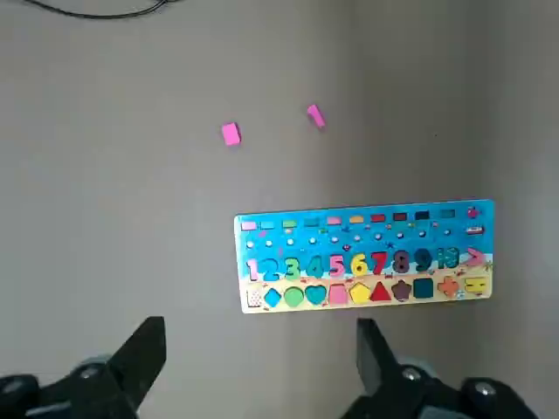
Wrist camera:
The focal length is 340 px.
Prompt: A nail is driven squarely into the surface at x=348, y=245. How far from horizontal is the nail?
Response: 89 deg.

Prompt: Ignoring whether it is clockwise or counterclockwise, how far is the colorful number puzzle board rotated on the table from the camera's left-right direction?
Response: 4 deg.

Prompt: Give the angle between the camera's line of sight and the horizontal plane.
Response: 83 deg.

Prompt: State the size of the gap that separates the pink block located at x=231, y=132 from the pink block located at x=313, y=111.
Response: 4.5 inches.

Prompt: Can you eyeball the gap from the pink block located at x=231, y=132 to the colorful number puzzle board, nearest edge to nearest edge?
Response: 4.7 inches.

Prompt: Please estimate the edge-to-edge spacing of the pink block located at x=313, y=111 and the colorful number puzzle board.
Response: 5.4 inches.

